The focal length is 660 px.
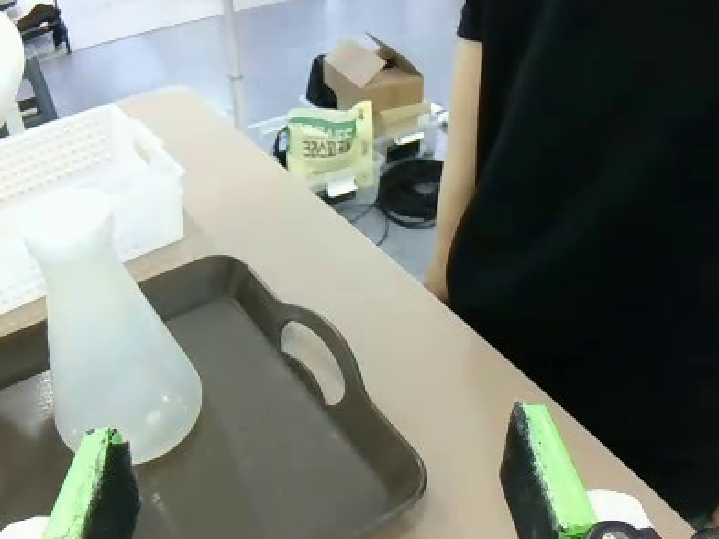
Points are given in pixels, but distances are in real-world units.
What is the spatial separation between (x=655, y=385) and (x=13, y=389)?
0.482 metres

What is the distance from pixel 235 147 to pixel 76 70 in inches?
126.99

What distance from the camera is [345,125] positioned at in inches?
81.54

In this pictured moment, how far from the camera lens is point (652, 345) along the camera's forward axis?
0.437m

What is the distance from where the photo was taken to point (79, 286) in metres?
0.342

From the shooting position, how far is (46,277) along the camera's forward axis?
33.6cm

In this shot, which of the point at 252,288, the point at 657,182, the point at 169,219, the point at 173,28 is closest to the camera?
the point at 657,182

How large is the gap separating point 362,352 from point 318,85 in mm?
2110

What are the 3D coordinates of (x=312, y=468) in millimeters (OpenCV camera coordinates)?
(-29, 127, 411)

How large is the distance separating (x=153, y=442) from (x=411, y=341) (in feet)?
0.682

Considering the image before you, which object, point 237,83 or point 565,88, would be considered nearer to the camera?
point 565,88

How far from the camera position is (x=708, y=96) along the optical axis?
0.343m

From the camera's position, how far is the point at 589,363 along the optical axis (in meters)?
0.484

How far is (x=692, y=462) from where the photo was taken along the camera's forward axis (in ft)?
1.496

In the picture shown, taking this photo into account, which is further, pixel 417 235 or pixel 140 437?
pixel 417 235

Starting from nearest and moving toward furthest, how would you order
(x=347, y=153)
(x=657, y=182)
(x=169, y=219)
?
(x=657, y=182), (x=169, y=219), (x=347, y=153)

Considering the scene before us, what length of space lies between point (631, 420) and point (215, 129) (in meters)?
0.583

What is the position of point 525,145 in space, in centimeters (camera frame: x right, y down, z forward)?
(12.0, -8.9, 46.5)

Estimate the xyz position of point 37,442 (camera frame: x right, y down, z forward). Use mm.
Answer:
(-226, 123, 421)

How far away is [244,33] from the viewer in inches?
155.39

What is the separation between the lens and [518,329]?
53.1 centimetres

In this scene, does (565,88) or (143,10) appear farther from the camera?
(143,10)

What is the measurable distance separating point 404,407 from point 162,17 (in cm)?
432.3
